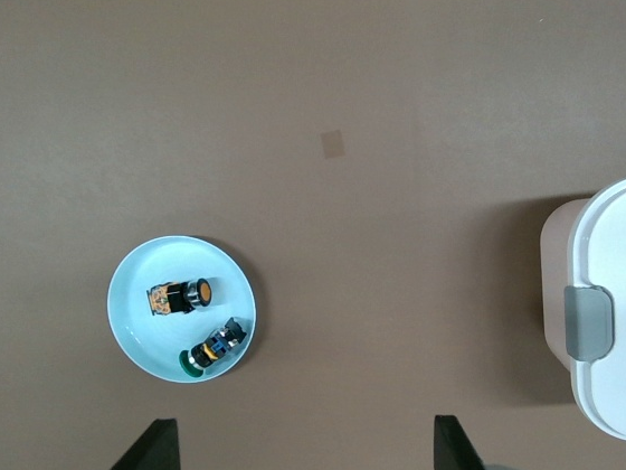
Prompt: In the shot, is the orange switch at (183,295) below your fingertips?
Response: no

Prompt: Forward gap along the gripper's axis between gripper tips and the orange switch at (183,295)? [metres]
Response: 0.344 metres

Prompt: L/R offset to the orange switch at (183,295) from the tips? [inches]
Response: left 6.7 inches

